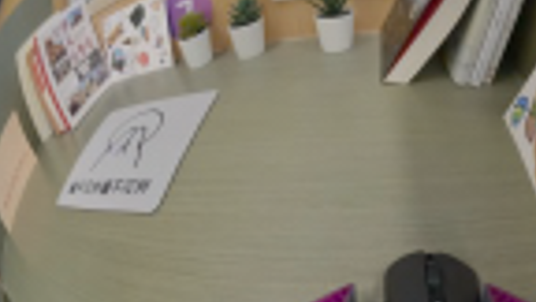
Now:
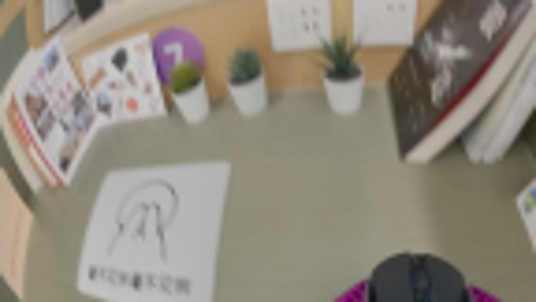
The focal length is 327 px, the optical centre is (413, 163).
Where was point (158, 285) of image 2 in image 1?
[122, 187]
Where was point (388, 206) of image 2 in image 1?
[360, 117]
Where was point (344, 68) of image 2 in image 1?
[336, 10]
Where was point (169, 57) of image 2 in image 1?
[180, 10]
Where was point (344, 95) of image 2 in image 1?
[333, 31]
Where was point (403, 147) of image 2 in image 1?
[384, 70]
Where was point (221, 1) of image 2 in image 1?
out of view
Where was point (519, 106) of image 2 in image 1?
[499, 16]
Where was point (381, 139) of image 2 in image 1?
[365, 69]
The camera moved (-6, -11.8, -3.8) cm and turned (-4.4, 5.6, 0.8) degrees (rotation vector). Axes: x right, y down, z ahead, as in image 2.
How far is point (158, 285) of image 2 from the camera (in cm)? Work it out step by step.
Same point in image 1: (122, 187)
Lens distortion: too large to triangulate
Estimated depth: about 24.9 cm
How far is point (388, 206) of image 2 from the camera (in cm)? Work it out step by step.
Same point in image 1: (360, 117)
Lens distortion: small
Without the rotation = (360, 117) rotated by (4.4, -5.6, -0.8) degrees = (325, 91)
Shift in y = 91 - 206 = -115 px
Pixels from centre = 91 - 163 = -72 px
Depth = (focal length * move down - pixels from centre * move ahead) / shift = (327 * (-11.8) - (-72) * (-3.8)) / (-115) = (-3858.6 - 273.6) / (-115) = -4132.2 / (-115) = 35.9 cm
